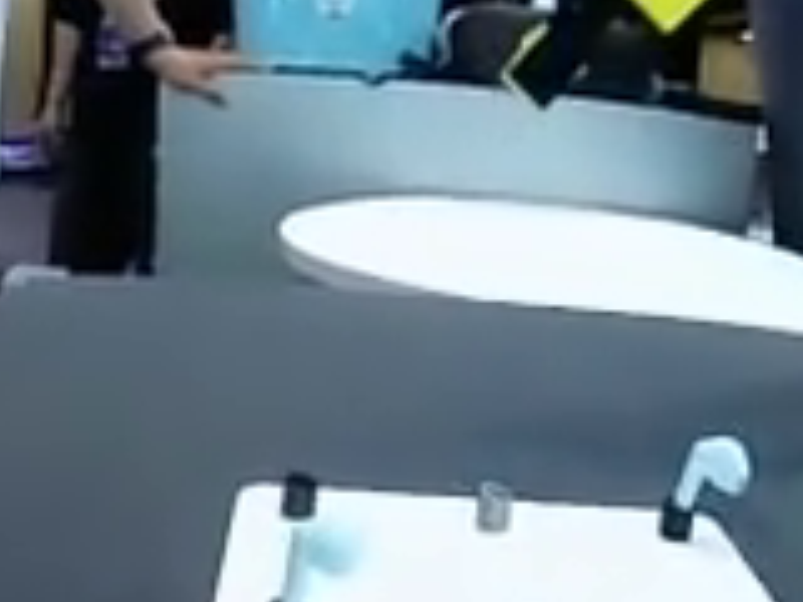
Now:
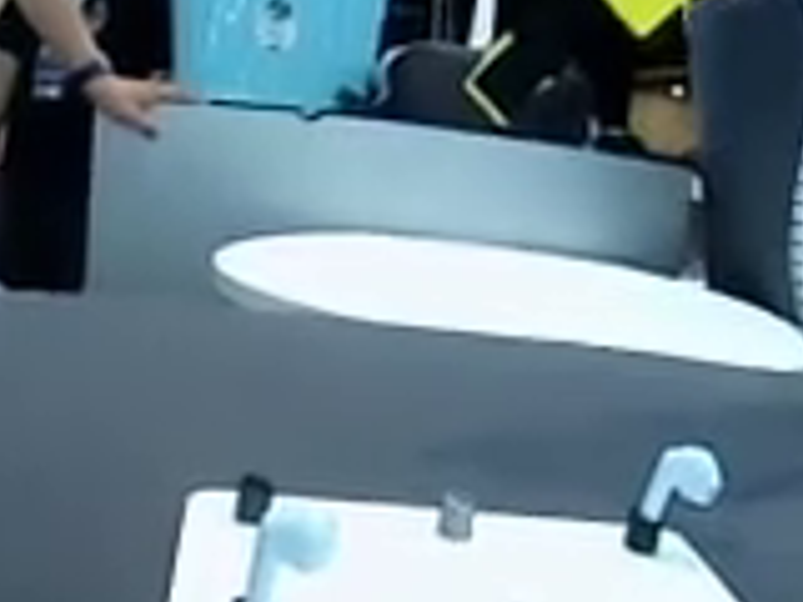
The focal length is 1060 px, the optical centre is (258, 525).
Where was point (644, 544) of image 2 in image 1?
[677, 531]
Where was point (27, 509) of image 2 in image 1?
[87, 507]
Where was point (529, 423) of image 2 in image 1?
[578, 403]
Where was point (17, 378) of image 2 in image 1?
[80, 370]
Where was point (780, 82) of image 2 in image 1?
out of view
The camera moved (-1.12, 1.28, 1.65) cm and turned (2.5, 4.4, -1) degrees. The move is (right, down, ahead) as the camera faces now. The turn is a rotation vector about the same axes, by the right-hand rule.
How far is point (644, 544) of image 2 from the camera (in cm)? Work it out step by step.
Match in image 1: (677, 531)
Lens distortion: too large to triangulate
Estimated depth ≈ 30.6 cm
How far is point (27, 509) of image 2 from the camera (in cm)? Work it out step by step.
Match in image 1: (87, 507)
Lens distortion: small
Without the rotation = (87, 507) rotated by (-2.5, -4.4, 1) degrees = (2, 550)
Disparity in y = 550 - 509 = 41 px
Pixels from centre = 550 - 525 = 25 px
Depth = (focal length · move down - pixels from centre · move ahead) / disparity = (1060 · 1.28 - 25 · 1.65) / 41 = (1356.8 - 41.25) / 41 = 1315.55 / 41 = 32.1 cm
